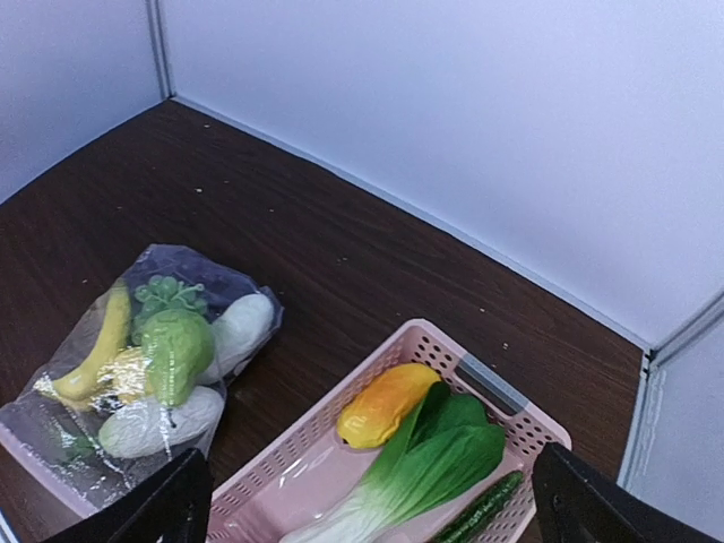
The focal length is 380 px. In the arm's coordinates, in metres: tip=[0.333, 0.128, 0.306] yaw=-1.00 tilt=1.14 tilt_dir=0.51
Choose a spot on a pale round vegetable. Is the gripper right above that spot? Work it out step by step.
Pale round vegetable: at (144, 427)
Spot straight below the gripper: (337, 523)
Gap right in the image ≈ -0.179 m
Gap up in the image ≈ 0.062 m
Image right, in the arm's axes = (cos(yaw), sin(yaw)) = (cos(-1.00), sin(-1.00)) = (0.540, -0.841)
Image up, in the arm's axes = (-sin(yaw), cos(yaw)) = (0.841, 0.540)
Move = gap right × image right + gap up × image up = -0.179 × (0.540, -0.841) + 0.062 × (0.841, 0.540) = (-0.045, 0.184) m
Target = tip + move = (0.333, 0.128) + (-0.045, 0.184) = (0.288, 0.312) m
Distance to move = √((-0.045)² + 0.184²) = 0.189 m
Lined up (within 0.02 m)? 0.189 ≥ 0.02, so no
